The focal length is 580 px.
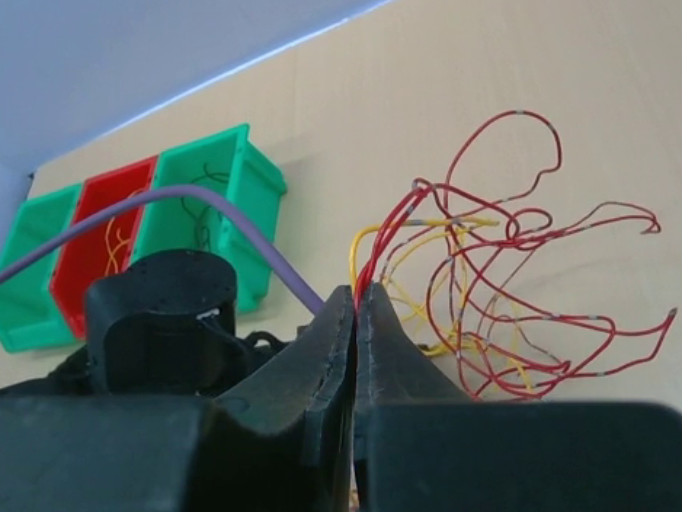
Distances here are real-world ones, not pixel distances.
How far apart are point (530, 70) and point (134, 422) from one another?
0.559 metres

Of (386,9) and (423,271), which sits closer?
(423,271)

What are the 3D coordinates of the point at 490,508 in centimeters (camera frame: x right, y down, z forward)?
(0.8, 1.3, 3.0)

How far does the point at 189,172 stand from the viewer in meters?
0.635

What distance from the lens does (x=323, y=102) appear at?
0.658 meters

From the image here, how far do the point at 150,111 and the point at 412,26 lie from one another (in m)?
0.421

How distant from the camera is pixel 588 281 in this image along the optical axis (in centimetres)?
41.3

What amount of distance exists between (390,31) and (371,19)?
43mm

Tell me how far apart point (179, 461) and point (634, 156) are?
0.478 metres

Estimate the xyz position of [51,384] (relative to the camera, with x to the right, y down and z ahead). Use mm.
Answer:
(-150, 67, 312)

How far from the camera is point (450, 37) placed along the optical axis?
600 mm

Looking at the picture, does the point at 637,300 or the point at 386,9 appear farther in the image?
the point at 386,9

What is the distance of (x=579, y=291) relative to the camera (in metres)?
0.413

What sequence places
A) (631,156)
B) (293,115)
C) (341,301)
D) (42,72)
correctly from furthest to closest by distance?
(42,72), (293,115), (631,156), (341,301)

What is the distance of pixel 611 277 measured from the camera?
1.331 ft

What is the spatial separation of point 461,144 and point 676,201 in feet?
0.639

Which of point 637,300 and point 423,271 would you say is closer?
point 637,300

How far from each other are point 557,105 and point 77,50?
61.7 cm

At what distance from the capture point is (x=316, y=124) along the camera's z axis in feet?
2.126

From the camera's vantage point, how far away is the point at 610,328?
391 mm

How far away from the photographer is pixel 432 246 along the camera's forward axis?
0.497 metres

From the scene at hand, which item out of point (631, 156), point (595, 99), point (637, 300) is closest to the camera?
point (637, 300)

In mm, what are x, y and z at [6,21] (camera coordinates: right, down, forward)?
(-414, -291, 719)
